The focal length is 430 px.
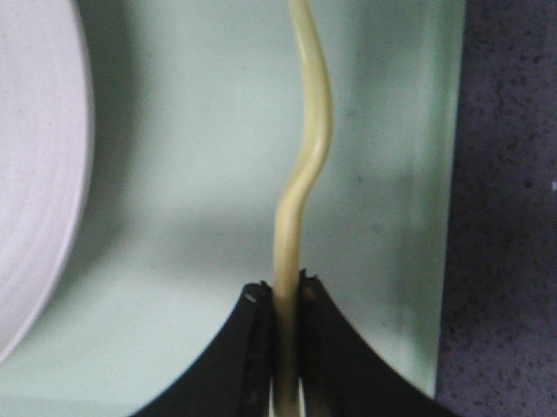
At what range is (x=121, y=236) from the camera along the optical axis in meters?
0.157

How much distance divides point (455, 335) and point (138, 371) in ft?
0.389

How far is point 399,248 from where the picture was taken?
0.495 ft

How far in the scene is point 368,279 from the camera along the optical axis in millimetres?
153

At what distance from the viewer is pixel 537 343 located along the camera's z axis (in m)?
0.155

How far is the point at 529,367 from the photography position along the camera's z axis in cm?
15.7

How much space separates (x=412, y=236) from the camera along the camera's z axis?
0.150m

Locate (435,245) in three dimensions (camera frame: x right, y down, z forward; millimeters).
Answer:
(55, 16, 149)

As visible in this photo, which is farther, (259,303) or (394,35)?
(394,35)

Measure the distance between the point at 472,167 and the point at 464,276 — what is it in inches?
1.53

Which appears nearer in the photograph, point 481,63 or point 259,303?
point 259,303

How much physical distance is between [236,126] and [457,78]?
2.96 inches

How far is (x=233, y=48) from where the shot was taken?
0.477ft

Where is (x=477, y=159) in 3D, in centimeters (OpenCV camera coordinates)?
(6.9, -1.3, 14.8)

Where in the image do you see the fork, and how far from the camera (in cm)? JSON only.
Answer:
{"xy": [305, 166], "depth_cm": 12.4}

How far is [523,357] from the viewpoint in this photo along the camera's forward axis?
0.156m

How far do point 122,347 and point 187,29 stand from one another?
11.8 cm
